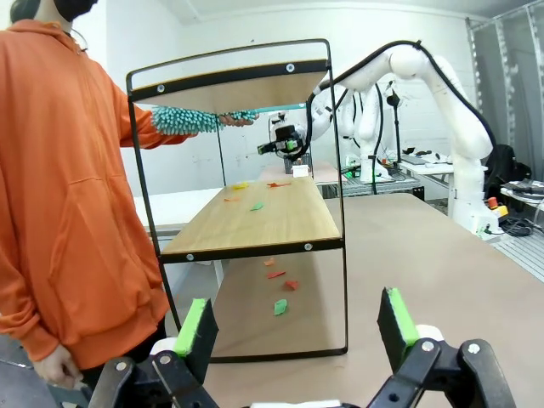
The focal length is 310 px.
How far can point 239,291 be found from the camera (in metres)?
0.545

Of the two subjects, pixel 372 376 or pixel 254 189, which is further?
pixel 254 189

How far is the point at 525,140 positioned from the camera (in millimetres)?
2433

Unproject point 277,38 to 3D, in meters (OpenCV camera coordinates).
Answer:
(0.062, -1.964, 3.193)

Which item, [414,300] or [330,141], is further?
[330,141]

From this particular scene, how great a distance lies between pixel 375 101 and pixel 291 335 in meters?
1.816

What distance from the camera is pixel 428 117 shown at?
11.000 ft

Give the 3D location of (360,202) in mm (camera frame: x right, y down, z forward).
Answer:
(300, -20, 1014)

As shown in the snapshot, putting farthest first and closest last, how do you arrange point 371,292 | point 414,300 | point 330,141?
point 330,141, point 371,292, point 414,300

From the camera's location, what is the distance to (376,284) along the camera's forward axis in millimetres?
508

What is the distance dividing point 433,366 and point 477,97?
4299mm

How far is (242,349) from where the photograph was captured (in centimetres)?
38.8

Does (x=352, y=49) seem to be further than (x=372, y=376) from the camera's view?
Yes

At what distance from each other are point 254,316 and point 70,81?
48.6 cm

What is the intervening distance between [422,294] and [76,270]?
1.781 ft

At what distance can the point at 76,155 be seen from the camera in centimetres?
39.1

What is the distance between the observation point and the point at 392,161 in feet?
7.779

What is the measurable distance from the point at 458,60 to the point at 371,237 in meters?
3.808

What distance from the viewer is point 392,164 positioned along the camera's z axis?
92.11 inches

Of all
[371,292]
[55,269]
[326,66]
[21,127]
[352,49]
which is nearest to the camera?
[326,66]

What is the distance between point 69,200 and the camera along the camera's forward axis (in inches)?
14.84

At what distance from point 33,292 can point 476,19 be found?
4753 mm

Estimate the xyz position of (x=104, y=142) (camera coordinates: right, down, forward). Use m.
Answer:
(-0.296, -0.117, 0.480)
